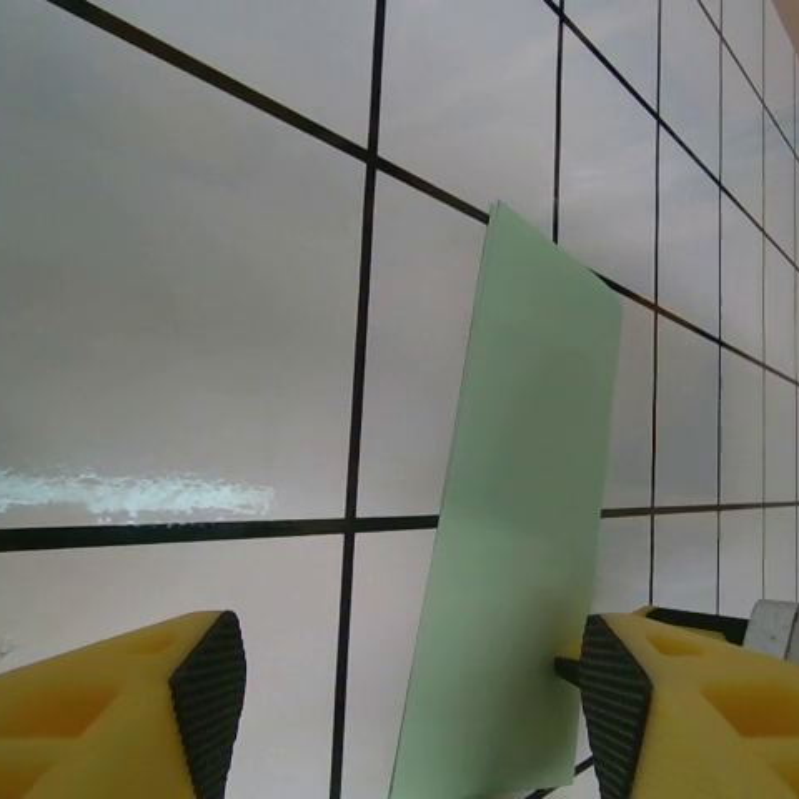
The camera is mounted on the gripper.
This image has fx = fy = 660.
Relative to the jaws, the side-to-side position of the paper @ (521,501) is 4.0 centimetres to the right.
Along the gripper's pointing direction, the paper @ (521,501) lies ahead of the fingertips by 12.5 centimetres.
